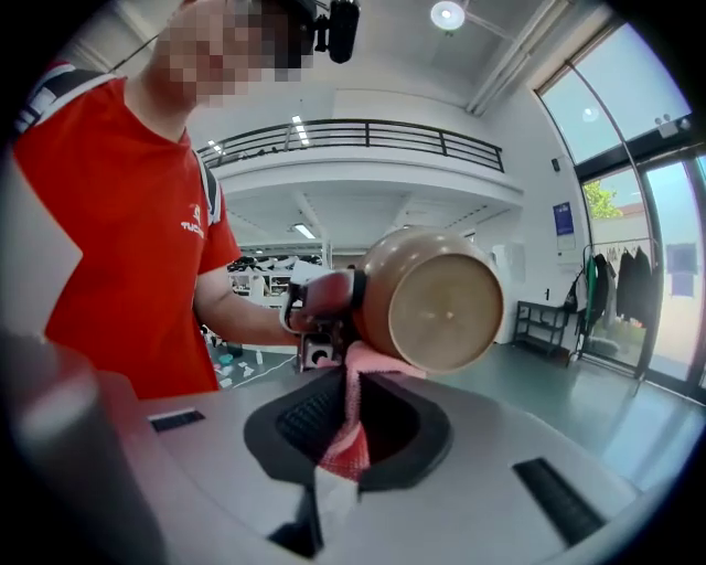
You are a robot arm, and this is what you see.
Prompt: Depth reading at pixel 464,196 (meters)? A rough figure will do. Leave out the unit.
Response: 2.1

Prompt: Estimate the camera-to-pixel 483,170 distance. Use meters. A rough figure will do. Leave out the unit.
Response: 1.9

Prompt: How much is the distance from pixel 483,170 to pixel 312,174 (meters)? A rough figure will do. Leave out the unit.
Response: 2.5

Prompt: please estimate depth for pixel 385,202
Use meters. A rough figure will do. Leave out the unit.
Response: 3.0

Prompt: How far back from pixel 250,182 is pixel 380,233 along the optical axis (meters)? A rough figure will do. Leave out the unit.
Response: 3.0

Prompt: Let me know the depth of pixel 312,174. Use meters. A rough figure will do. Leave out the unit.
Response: 2.0

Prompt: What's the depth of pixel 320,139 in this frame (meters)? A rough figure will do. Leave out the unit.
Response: 2.1

